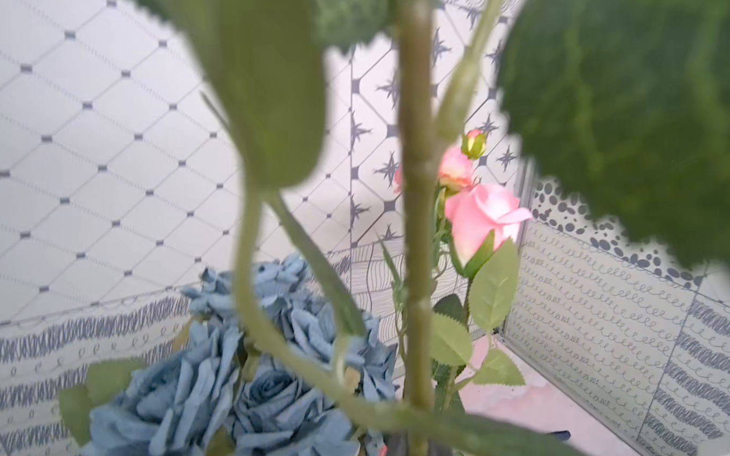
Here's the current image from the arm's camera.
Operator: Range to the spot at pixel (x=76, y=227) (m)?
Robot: 0.415 metres
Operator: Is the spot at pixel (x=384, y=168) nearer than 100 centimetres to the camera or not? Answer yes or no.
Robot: yes
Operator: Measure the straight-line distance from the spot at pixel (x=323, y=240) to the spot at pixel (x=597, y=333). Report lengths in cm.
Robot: 54.4 centimetres
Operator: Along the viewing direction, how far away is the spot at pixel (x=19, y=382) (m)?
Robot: 0.439 metres
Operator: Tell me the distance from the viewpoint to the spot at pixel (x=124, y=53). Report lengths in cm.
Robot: 38.7 centimetres
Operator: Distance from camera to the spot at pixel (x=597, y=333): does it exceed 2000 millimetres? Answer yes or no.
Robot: no
